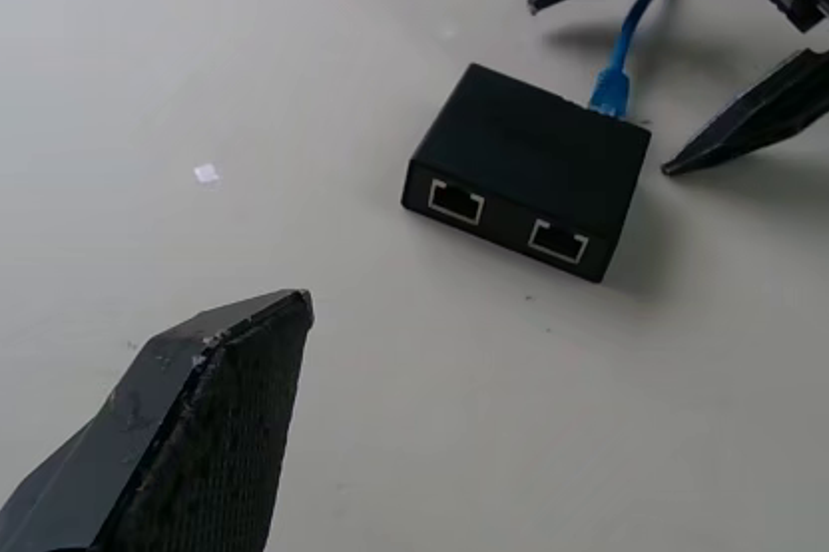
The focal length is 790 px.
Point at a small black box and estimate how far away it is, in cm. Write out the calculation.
Pixel: (517, 166)
Edge pixels: (429, 131), (625, 208)
Apparent size = √((625 - 429)² + (208 - 131)²) = 211 px
Physical size ≈ 5.7 cm
Depth = focal length · physical size / apparent size = 790 · 5.7 / 211 = 21.3 cm
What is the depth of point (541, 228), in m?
0.207
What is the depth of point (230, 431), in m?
0.074
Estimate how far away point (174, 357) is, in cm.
7.2
